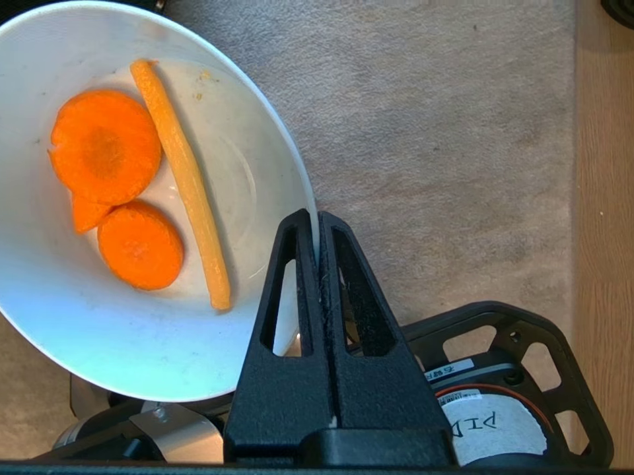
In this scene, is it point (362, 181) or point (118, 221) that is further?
point (362, 181)

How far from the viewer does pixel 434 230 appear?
2.570ft

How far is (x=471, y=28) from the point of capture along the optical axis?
68.1 cm

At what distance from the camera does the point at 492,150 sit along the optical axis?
73.9 cm

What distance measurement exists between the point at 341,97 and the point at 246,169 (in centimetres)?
60.2

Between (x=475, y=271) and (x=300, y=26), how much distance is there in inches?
20.77

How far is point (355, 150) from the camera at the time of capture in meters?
0.742

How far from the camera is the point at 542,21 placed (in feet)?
2.219

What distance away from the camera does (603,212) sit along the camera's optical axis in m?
0.768

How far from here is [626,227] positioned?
77.6cm

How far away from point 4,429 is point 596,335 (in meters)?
1.315

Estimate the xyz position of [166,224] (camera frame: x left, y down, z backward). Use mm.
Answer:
(58, -5, -158)

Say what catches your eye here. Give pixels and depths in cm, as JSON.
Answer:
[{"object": "thin pale-yellow stick", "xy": [182, 178], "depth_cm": 14.8}, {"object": "scraps", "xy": [107, 148], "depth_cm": 14.5}, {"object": "dish", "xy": [21, 264], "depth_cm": 14.3}]

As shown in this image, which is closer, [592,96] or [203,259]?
[203,259]

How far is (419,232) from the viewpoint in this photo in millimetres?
785

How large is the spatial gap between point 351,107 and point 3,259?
0.645 metres

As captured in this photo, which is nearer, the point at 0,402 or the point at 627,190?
the point at 627,190

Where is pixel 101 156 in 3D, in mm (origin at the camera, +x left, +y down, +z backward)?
(77, -29, -145)
